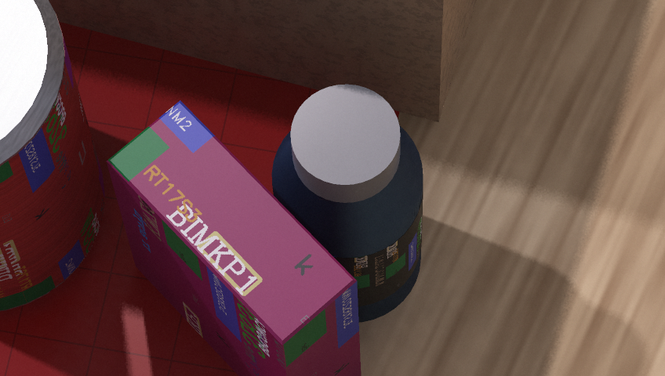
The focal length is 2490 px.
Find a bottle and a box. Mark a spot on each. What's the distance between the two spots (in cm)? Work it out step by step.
Bottle: pixel (356, 190), depth ≈ 68.0 cm
Box: pixel (233, 254), depth ≈ 67.9 cm
Difference across the image ≈ 3.8 cm
Depth difference = 68.0 − 67.9 = 0.1 cm
Total distance = √(difference across the image² + depth difference²) = √(3.8² + 0.1²) = 3.8 cm
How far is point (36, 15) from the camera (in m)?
0.681
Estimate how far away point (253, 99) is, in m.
0.791
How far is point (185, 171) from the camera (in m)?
0.689
